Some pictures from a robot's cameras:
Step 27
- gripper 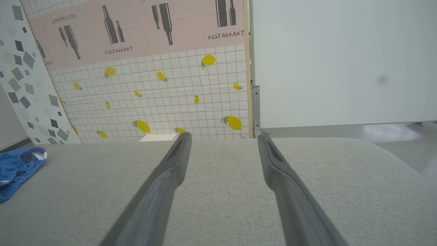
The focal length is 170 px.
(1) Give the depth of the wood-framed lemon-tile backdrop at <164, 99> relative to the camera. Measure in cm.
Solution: 100.2 cm
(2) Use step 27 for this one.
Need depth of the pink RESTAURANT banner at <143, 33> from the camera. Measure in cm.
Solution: 87.4 cm
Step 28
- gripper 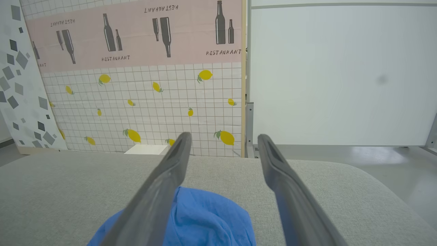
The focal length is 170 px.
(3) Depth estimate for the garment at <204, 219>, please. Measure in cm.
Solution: 20.4 cm
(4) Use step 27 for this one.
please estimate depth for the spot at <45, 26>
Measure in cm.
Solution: 93.5 cm
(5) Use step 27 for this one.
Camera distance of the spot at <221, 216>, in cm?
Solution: 25.1 cm
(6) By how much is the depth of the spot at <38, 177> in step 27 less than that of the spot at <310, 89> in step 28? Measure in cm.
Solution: 59.0 cm
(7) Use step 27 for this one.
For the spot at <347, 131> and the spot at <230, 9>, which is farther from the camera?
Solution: the spot at <347, 131>
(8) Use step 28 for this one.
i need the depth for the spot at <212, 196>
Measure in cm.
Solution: 24.9 cm
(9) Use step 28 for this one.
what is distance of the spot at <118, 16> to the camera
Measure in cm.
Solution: 85.3 cm
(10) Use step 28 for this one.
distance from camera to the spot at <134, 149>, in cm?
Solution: 104.1 cm
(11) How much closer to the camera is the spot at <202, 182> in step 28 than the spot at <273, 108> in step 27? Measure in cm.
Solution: 71.1 cm
